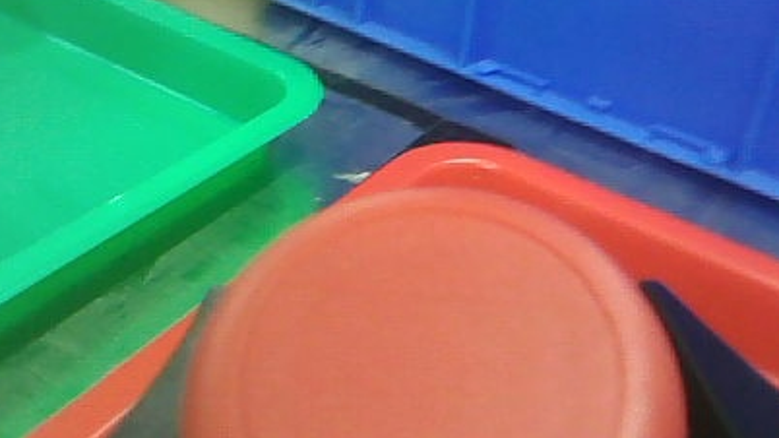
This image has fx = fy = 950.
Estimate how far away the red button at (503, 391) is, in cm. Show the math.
Physical span ≈ 4.0 cm
Opposite edges: (188, 391), (681, 391)
Apparent span = 681 - 188 = 493 px
Depth = focal length * physical span / apparent span = 950 * 4.0 / 493 = 7.7 cm
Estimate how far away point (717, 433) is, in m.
0.08
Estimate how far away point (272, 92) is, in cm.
39.6
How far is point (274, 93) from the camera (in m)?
0.40
